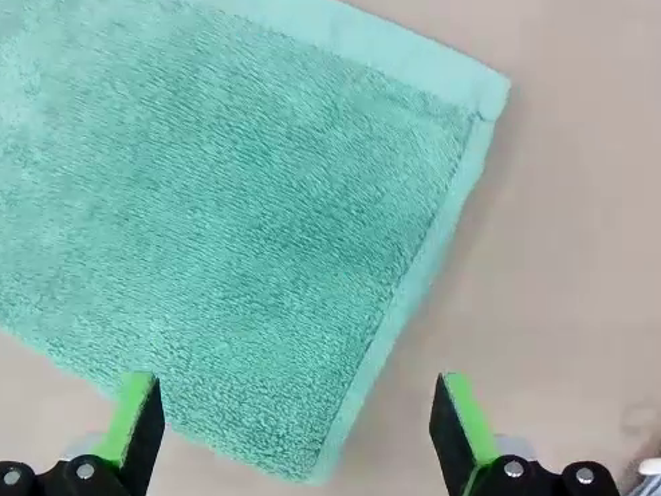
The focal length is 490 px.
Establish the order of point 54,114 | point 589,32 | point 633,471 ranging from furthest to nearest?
1. point 633,471
2. point 54,114
3. point 589,32

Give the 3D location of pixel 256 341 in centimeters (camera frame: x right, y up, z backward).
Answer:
(-2.8, -3.6, -18.5)

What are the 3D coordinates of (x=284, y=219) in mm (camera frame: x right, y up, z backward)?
(-16, 10, -173)

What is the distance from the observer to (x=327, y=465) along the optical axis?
0.198 metres

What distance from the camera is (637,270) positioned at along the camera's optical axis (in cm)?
16.9

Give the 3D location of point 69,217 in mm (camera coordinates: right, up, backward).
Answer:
(-107, 12, -180)

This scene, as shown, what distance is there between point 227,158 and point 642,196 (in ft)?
0.525

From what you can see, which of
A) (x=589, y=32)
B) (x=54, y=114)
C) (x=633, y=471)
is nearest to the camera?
(x=589, y=32)

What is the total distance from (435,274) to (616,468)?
14.2 cm

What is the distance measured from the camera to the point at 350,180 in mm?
168

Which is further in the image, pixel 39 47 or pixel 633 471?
pixel 633 471

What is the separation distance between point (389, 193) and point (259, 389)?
9.3 centimetres

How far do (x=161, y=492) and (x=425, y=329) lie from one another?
153 millimetres

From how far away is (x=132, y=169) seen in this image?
17.3cm

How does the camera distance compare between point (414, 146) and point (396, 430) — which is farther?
point (396, 430)

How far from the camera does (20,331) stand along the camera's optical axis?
0.195 m

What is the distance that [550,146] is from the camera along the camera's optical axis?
16.1 cm

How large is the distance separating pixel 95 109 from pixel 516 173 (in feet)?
0.526

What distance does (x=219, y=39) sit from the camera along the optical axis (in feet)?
0.525

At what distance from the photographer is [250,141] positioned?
0.168 m

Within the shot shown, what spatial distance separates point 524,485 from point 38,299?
7.94 inches

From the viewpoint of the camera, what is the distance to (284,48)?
0.524 feet
